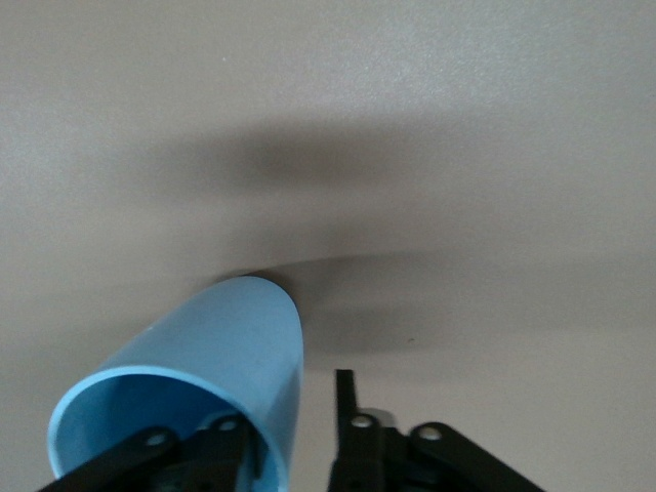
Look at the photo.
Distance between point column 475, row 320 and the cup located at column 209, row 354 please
15.0cm
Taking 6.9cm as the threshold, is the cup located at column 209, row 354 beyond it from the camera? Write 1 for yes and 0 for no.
1
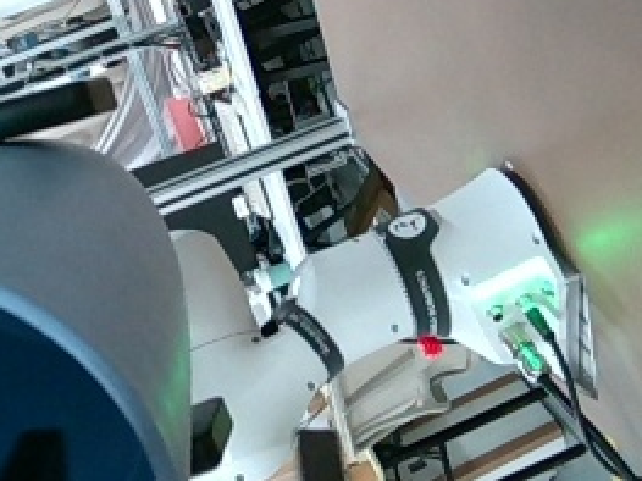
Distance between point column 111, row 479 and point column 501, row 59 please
76.5cm
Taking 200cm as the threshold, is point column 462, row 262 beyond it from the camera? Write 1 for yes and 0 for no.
0
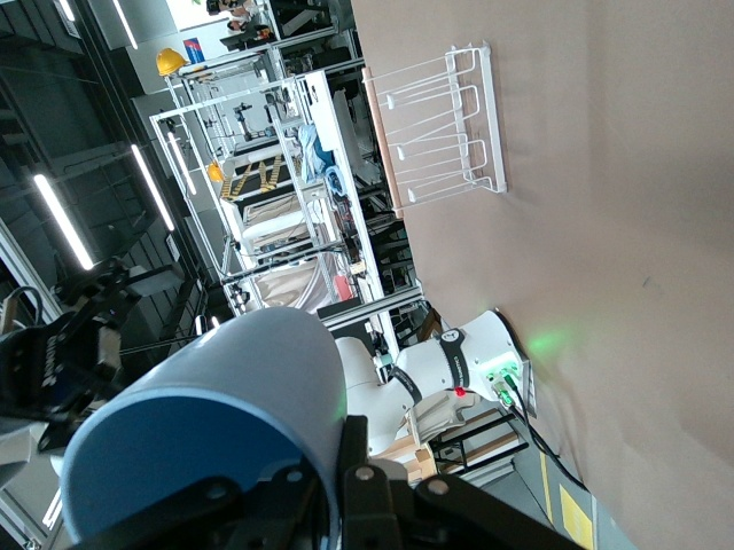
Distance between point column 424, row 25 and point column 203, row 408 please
87.2cm
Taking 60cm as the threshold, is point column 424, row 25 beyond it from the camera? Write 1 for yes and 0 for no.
1
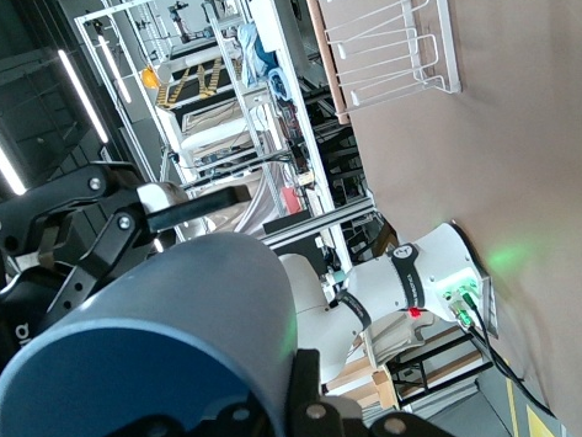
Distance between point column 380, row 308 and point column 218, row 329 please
77.1cm
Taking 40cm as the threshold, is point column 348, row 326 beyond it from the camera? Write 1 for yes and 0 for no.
1
